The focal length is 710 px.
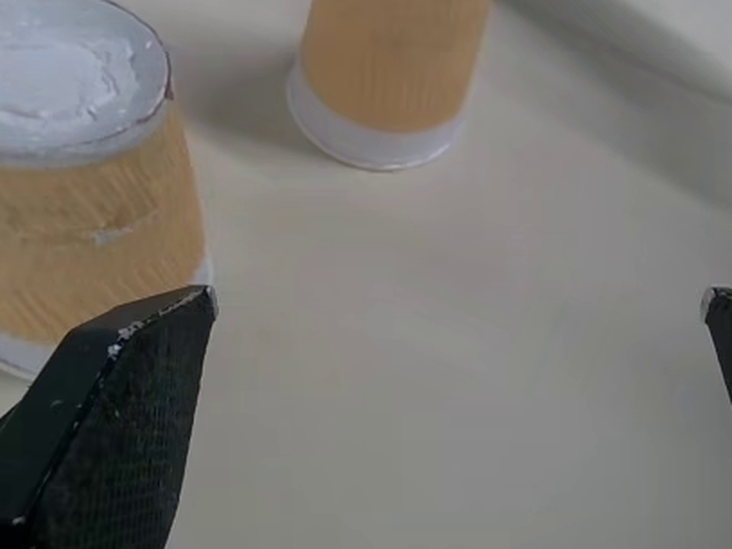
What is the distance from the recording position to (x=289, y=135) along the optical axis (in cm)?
28.1

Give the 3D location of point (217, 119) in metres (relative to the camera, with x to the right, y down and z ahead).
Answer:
(-0.057, -0.061, 0.279)

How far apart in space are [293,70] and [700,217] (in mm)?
184

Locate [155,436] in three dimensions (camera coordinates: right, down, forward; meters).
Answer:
(-0.023, 0.018, 0.080)

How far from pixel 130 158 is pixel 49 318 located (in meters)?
0.054

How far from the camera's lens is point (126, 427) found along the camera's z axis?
73mm

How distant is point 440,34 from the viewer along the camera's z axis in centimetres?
23.4

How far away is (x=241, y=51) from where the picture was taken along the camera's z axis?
30.0 cm

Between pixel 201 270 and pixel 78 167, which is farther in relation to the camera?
pixel 201 270

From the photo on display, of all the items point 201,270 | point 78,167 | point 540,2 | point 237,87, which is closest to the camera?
point 78,167

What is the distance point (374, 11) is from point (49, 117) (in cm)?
11.1

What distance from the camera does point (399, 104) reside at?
0.252 meters

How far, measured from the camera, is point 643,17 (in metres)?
0.380

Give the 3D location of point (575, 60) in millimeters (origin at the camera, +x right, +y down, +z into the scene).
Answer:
(103, -106, 344)

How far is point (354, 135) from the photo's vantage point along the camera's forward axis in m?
0.261

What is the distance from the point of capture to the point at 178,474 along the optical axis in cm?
8.7

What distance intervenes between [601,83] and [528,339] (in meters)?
0.157

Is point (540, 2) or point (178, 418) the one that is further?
point (540, 2)

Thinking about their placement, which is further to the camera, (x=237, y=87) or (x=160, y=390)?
(x=237, y=87)

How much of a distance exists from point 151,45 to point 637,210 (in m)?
0.211

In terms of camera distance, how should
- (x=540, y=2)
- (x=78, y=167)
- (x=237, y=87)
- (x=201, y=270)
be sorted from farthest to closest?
(x=540, y=2) > (x=237, y=87) > (x=201, y=270) > (x=78, y=167)

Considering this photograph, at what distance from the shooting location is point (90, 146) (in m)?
0.154

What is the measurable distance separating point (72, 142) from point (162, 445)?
9.7 centimetres
